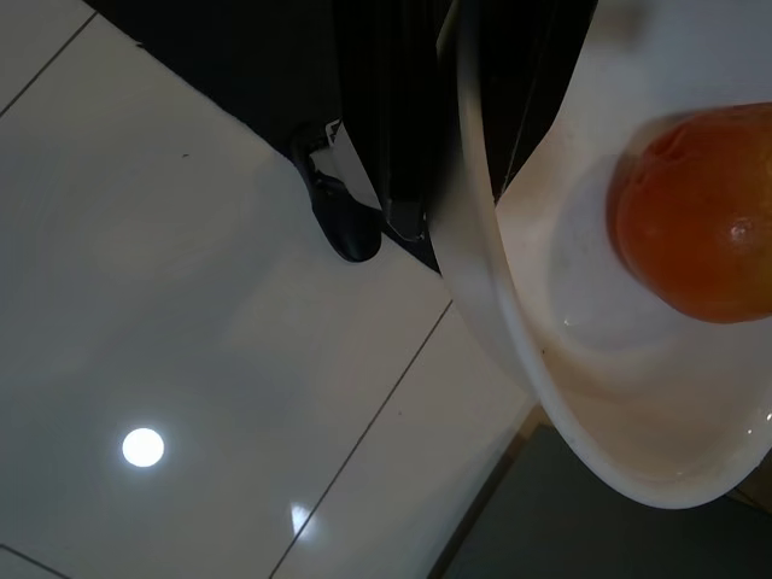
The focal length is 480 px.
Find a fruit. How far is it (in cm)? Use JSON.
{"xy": [692, 217], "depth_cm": 11.0}
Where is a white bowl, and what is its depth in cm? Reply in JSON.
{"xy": [658, 395], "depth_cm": 12.9}
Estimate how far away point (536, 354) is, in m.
0.070
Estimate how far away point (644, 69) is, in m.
0.128
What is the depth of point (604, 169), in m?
0.133
